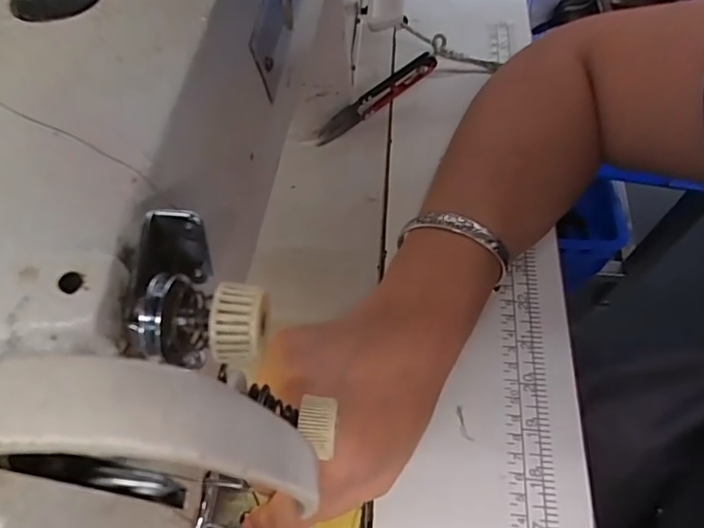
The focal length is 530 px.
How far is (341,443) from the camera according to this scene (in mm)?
218

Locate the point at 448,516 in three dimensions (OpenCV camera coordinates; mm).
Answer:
(49, 129, 275)

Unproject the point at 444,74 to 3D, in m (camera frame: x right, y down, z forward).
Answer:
(0.073, -0.149, 0.423)

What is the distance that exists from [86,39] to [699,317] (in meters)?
1.198

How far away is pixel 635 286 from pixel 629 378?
26.12 inches

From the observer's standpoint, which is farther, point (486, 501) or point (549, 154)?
point (549, 154)

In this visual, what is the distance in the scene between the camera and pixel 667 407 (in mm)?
446

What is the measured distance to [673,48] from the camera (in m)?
0.289

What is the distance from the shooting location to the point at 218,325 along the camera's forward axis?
0.096 meters

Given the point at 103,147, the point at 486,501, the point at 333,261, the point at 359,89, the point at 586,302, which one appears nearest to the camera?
the point at 103,147

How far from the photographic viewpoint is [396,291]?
0.898 feet

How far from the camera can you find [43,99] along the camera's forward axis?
111 millimetres

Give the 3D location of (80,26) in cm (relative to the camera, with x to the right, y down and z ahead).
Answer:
(-6.2, -5.4, 12.0)

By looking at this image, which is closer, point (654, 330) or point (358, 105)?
point (358, 105)

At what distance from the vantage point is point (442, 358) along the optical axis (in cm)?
25.9

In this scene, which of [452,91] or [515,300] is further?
[452,91]

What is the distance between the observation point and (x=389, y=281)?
0.281 meters

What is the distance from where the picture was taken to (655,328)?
108.2cm

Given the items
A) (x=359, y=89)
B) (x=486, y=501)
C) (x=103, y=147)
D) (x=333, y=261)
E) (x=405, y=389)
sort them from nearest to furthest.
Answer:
(x=103, y=147) → (x=405, y=389) → (x=486, y=501) → (x=333, y=261) → (x=359, y=89)

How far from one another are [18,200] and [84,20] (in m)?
0.050

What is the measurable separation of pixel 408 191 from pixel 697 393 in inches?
11.76

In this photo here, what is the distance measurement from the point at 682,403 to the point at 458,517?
277mm

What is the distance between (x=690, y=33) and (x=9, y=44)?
31.5 cm
